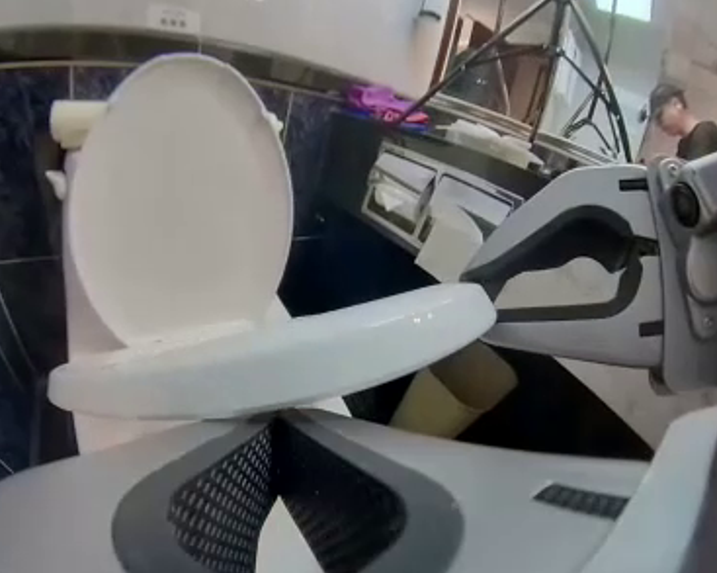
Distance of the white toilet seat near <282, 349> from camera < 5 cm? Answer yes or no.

No

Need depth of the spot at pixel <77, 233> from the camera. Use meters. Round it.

0.27 m

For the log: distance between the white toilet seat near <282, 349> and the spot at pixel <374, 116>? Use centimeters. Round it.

65 cm

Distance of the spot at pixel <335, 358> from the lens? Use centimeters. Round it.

10 cm

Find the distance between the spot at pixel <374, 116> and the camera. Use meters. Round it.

0.61 m

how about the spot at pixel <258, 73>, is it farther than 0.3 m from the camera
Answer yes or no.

Yes

